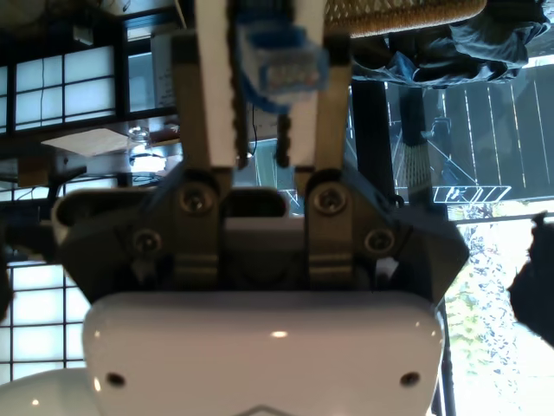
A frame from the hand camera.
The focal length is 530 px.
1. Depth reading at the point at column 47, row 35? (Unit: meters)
About 2.54 m from the camera.
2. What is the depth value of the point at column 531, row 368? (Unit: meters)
2.75 m, roughly.
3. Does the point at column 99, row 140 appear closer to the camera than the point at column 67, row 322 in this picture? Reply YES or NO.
YES
